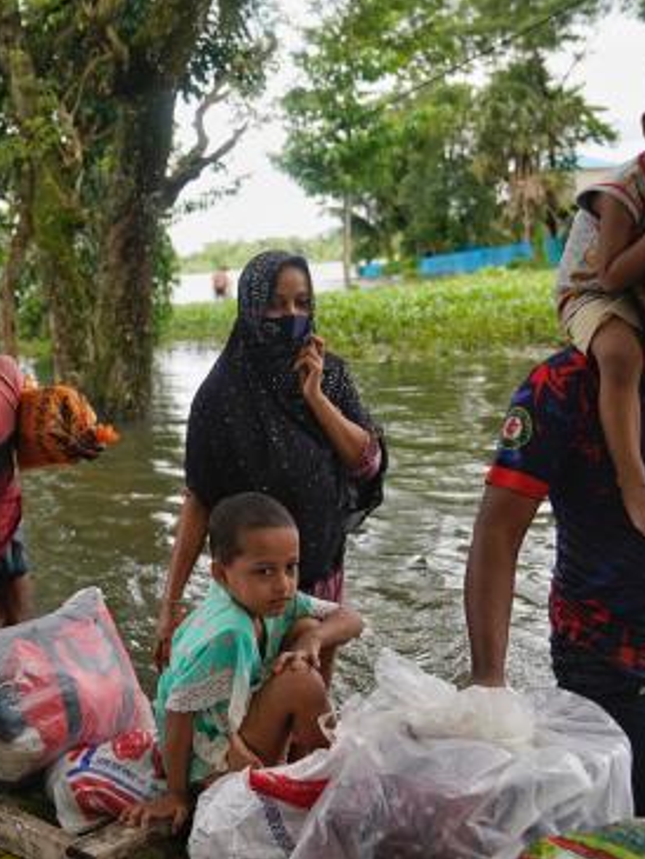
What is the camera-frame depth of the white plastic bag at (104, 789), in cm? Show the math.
Opposite edges: (49, 798), (160, 758)
True span across the view ~ 30.0 cm
Span in the image = sqrt((160 - 49)**2 + (798 - 758)**2) = 118 px
Focal length ~ 1110 px
Distance = focal length * true span / span in the image = 1110 * 30.0 / 118 = 282.2 cm
